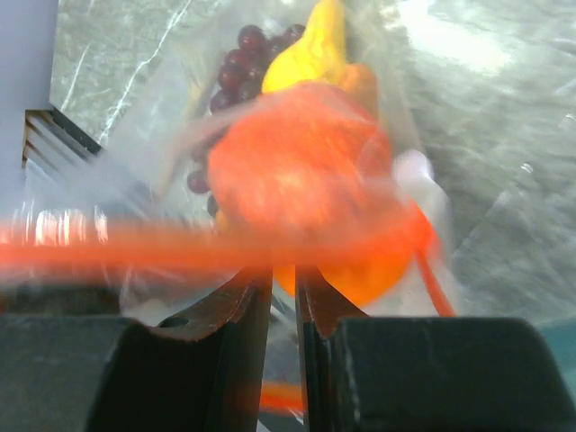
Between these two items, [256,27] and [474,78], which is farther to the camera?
[256,27]

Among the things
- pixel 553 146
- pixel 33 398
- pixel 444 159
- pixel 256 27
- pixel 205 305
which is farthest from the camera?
pixel 256 27

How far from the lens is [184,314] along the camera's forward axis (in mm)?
81

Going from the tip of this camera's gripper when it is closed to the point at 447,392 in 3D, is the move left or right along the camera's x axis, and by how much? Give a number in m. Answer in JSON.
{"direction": "right", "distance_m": 0.018}

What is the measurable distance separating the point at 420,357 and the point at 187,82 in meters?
0.353

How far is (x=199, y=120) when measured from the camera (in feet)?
1.089

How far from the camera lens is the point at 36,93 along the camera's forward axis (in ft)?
1.550

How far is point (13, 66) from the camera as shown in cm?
43.7

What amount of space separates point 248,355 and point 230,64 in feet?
0.835

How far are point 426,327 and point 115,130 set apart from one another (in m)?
0.446

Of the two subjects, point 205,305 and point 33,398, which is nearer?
point 33,398

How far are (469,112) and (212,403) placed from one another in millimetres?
230

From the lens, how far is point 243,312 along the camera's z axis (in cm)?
8.2

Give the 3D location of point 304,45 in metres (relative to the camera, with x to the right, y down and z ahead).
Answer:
(0.006, -0.110, 0.229)

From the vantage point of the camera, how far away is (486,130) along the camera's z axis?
22.3cm

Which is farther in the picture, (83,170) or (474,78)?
(83,170)

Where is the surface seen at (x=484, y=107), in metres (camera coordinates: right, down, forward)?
(0.119, -0.067, 0.221)

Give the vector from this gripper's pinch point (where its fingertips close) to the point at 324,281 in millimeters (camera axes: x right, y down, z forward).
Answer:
(14, 2, -42)

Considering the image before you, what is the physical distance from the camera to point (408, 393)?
3.0cm

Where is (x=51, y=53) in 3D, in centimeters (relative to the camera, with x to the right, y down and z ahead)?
(-30.4, -20.1, 43.7)

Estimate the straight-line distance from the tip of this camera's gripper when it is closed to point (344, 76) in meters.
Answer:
0.141

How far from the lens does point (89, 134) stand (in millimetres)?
433

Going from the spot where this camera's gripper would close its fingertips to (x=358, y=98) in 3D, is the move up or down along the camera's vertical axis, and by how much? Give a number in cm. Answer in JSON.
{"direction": "up", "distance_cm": 9.4}

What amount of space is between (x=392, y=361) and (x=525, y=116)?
9.19 inches

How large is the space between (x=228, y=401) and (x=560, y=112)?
0.235 metres

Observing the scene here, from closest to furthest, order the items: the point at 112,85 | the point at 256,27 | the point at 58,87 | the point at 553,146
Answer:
the point at 553,146 → the point at 256,27 → the point at 112,85 → the point at 58,87

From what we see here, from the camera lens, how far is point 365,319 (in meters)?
0.034
